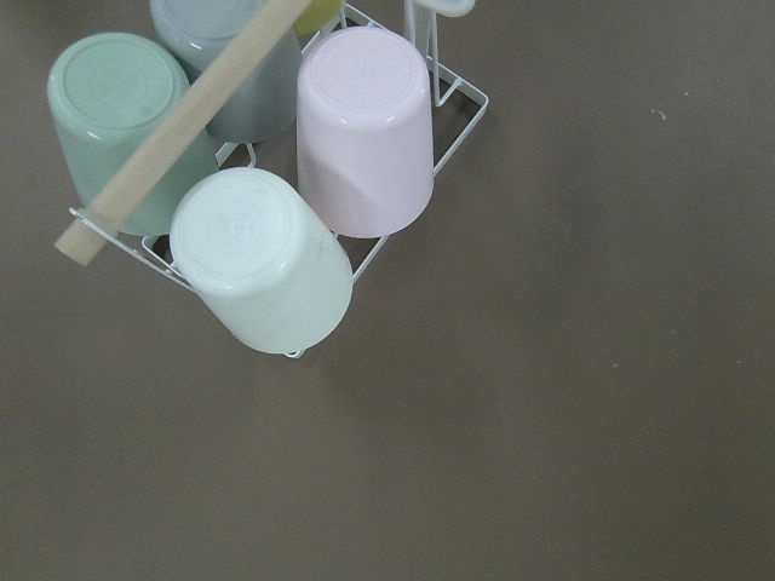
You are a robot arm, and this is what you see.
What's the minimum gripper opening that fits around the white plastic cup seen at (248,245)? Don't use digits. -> Six centimetres.
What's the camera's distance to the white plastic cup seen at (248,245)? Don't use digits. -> Twenty-two centimetres.
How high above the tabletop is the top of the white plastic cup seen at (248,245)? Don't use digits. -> Sixteen centimetres.
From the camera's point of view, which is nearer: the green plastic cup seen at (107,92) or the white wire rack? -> The green plastic cup.
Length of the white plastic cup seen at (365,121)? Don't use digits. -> Ten centimetres.
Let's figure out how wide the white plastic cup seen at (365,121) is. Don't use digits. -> Six centimetres.
